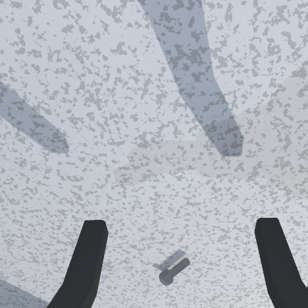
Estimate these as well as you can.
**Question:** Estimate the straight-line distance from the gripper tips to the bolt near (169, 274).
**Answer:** ~7.5 centimetres

